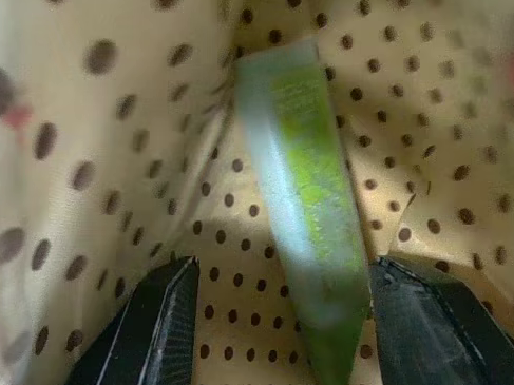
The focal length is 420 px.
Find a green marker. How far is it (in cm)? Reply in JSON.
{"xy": [298, 210], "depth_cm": 10.4}
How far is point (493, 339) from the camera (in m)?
0.065
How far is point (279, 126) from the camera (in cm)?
10.2
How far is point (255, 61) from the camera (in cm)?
9.9
